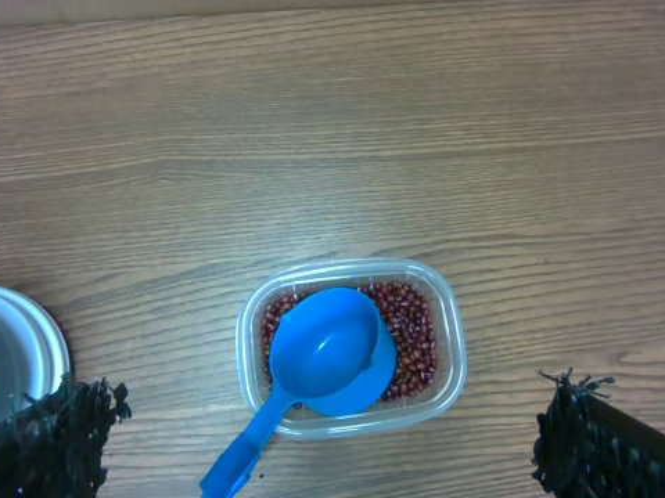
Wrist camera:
The along-axis distance from the fingertips to the bowl near [312, 277] works out to 215 mm.
Straight-line range from the fingertips to the small blue scoop near [333, 352]: 189 mm.
With the gripper as reference, the bowl near [312, 277] sits to the left.
